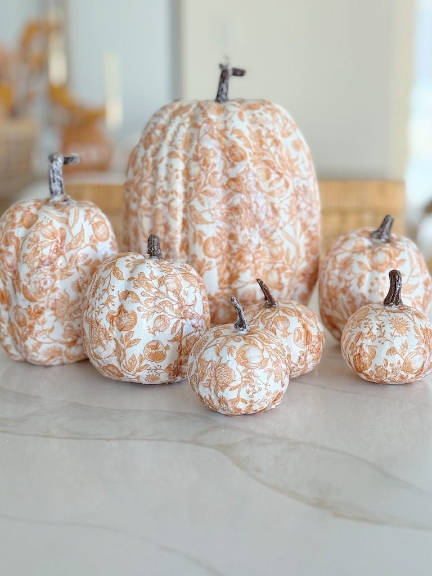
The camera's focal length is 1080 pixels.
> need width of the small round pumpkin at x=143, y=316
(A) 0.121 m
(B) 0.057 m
(A) 0.121 m
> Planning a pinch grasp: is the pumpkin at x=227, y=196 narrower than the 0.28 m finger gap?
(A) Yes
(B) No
(A) Yes
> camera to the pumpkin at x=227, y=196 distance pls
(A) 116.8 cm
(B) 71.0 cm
(A) 116.8 cm
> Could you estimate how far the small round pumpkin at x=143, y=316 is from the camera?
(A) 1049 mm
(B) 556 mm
(A) 1049 mm
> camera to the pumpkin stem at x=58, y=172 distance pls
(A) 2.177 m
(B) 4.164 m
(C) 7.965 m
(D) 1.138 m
(D) 1.138 m
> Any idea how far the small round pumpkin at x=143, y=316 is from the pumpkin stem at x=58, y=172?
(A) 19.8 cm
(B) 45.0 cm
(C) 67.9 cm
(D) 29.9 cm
(A) 19.8 cm
